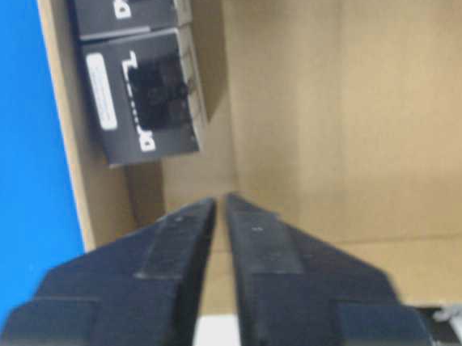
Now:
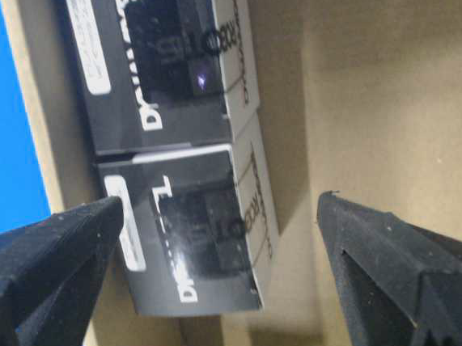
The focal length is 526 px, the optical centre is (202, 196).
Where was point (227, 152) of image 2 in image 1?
[175, 34]
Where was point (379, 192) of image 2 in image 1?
[276, 84]
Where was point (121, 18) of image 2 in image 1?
out of view
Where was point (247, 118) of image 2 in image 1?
[186, 21]
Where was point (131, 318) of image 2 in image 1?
[100, 173]
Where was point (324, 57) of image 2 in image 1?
out of view
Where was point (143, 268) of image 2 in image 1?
[114, 126]
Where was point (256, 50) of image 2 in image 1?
out of view
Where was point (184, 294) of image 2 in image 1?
[145, 144]
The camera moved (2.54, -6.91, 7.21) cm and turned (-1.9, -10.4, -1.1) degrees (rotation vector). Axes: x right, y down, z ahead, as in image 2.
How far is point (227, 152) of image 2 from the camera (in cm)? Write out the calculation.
In image 1: (175, 34)
Lens distortion: small
With the camera's turn undone = (175, 34) rotated by (1.9, 10.4, 1.1) degrees = (274, 14)
Disparity in y = 14 - 152 = -138 px
Pixels from centre = 14 - 196 = -182 px
Depth = (focal length · move down - pixels from centre · move ahead) / disparity = (526 · (-6.91) - (-182) · 7.21) / (-138) = (-3634.66 - (-1312.22)) / (-138) = -2322.44 / (-138) = 16.8 cm
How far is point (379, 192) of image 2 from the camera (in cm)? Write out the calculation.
In image 1: (276, 84)
Lens distortion: small
With the camera's turn undone = (276, 84) rotated by (1.9, 10.4, 1.1) degrees = (381, 63)
Disparity in y = 63 - 192 = -129 px
Pixels from centre = 63 - 196 = -133 px
Depth = (focal length · move down - pixels from centre · move ahead) / disparity = (526 · (-6.91) - (-133) · 7.21) / (-129) = (-3634.66 - (-958.93)) / (-129) = -2675.73 / (-129) = 20.7 cm
